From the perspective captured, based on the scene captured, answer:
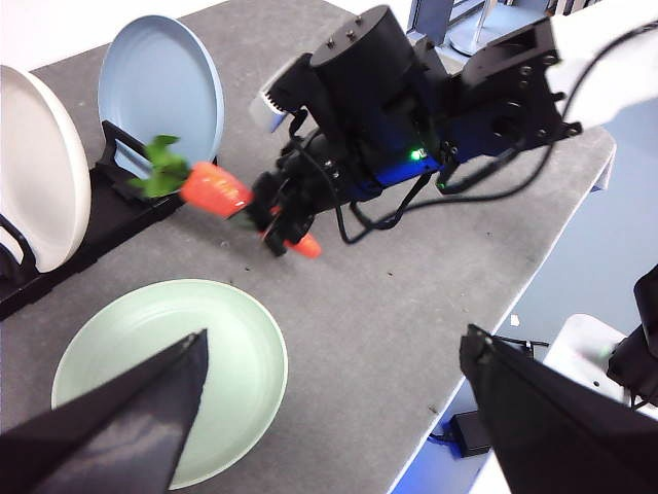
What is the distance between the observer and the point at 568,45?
287 mm

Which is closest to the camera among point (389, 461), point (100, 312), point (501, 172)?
point (389, 461)

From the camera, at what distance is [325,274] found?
547mm

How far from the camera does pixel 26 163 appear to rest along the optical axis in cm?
48.5

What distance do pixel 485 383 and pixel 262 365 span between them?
14.24 inches

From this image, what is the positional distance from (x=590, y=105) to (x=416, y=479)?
110.8 centimetres

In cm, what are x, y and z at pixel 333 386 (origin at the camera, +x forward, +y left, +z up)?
(45.8, 0.3, -13.6)

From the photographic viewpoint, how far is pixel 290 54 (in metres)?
0.871

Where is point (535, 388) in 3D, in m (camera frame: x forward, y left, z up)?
(0.095, -0.040, -0.028)

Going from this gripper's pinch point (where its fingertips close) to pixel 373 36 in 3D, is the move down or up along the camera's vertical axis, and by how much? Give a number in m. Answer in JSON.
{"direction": "up", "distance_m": 0.161}

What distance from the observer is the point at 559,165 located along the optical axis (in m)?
0.736

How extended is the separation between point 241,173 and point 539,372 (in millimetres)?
589

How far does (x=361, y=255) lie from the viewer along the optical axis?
0.572 meters

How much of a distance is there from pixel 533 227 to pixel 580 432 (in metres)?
0.602

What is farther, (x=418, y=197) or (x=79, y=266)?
(x=418, y=197)

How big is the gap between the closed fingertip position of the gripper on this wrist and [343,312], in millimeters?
385

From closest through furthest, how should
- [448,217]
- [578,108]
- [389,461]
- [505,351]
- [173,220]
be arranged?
[505,351]
[578,108]
[389,461]
[173,220]
[448,217]

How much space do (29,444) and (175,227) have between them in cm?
52.4

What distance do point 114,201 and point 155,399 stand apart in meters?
0.526

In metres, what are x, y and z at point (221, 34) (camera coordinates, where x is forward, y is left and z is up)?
(0.883, 0.216, 0.401)

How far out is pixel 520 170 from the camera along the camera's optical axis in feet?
2.355

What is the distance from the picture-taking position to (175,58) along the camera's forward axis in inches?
21.42

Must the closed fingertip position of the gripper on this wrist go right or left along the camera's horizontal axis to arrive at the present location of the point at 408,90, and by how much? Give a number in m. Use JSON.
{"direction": "right", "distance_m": 0.050}

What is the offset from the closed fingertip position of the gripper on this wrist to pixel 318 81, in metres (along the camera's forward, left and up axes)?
(0.198, 0.013, 0.144)

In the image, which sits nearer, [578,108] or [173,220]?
[578,108]

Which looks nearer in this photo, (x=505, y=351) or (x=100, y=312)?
(x=505, y=351)

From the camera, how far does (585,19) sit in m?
0.285
